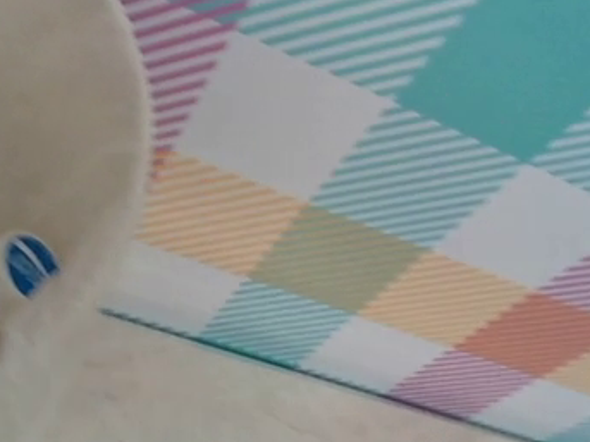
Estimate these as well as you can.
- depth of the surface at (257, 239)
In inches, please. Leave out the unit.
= 17.1
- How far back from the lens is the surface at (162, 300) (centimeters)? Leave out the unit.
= 48.6
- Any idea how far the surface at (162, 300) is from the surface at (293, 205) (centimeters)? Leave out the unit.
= 14.0
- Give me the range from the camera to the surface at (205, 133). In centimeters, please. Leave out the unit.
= 36.7
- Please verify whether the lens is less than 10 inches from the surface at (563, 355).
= no
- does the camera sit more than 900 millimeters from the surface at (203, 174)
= no
